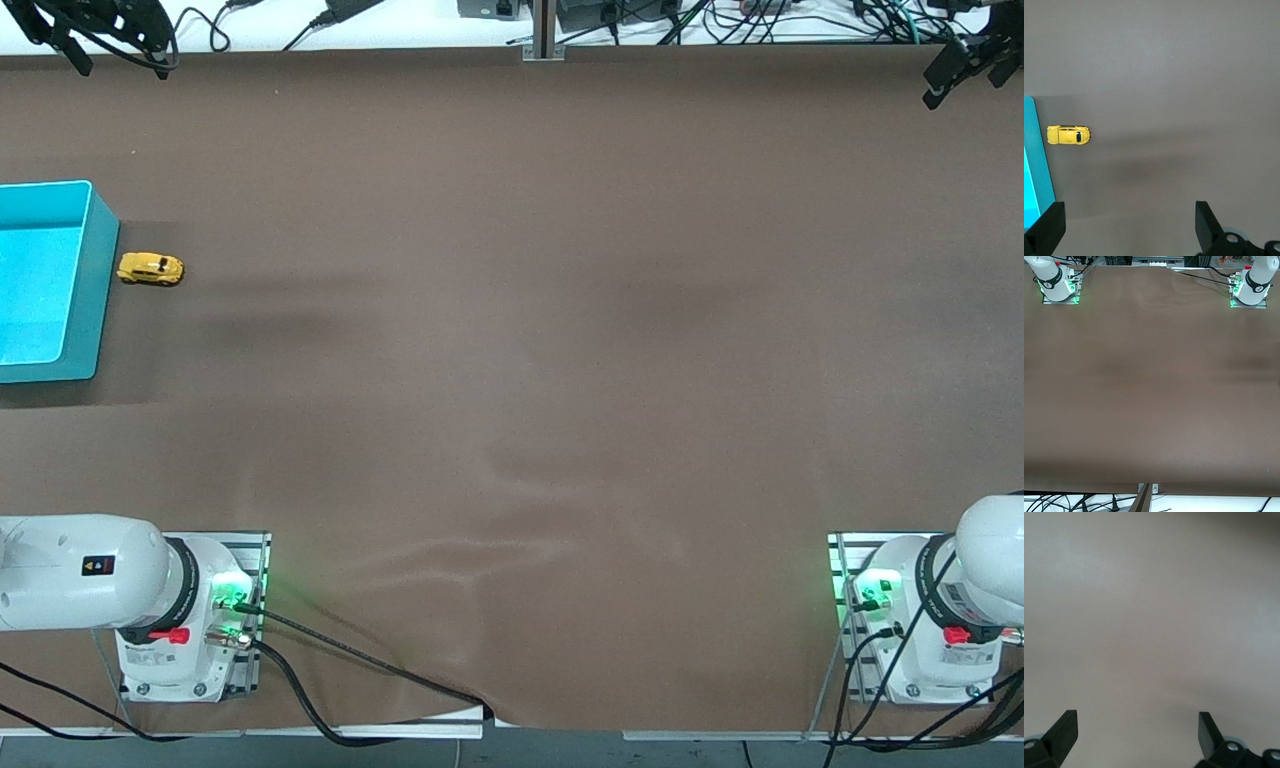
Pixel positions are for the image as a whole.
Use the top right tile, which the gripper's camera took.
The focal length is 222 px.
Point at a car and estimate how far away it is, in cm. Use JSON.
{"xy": [1068, 134], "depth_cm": 53.7}
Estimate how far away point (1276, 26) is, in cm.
52.7
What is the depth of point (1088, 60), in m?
0.540
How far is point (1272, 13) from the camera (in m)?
0.522
